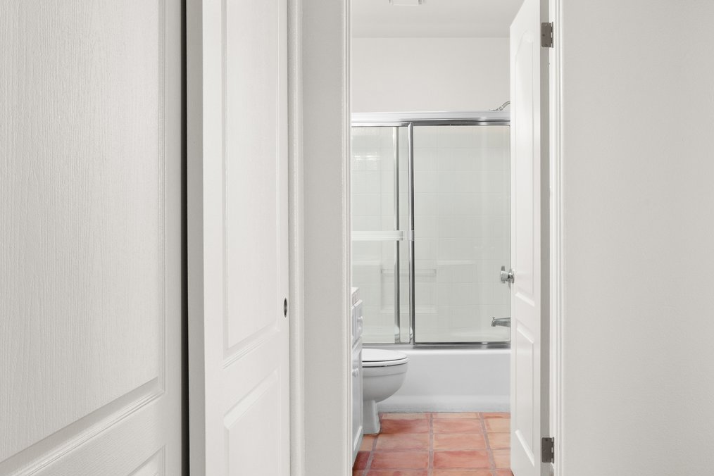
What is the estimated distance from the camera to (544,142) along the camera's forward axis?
286cm

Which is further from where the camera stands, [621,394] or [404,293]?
[404,293]

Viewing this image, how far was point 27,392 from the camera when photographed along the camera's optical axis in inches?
43.2

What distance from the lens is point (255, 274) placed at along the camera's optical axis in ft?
7.20

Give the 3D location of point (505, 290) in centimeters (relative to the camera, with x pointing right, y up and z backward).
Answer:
(93, -33, -500)

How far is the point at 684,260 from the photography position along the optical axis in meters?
2.66

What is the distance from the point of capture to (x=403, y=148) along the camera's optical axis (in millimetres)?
5105

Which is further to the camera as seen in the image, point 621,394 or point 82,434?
point 621,394

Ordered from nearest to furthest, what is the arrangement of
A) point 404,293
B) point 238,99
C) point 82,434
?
point 82,434, point 238,99, point 404,293

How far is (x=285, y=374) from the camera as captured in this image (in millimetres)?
2609

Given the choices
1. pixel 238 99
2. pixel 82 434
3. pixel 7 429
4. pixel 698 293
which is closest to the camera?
pixel 7 429

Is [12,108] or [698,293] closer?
[12,108]

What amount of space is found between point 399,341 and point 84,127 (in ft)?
13.1

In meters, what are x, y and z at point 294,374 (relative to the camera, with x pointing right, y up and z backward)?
(-0.19, -0.44, -2.70)

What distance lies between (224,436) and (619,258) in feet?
4.82

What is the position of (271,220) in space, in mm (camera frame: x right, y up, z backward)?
(-233, 51, -2404)

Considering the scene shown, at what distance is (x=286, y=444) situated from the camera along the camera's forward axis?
2.65 m

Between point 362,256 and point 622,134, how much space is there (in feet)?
8.81

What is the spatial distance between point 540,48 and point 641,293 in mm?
935

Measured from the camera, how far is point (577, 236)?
2.69 m

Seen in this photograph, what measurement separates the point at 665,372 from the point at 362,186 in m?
2.80

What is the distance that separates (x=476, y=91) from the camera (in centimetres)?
539

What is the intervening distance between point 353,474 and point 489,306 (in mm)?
1724
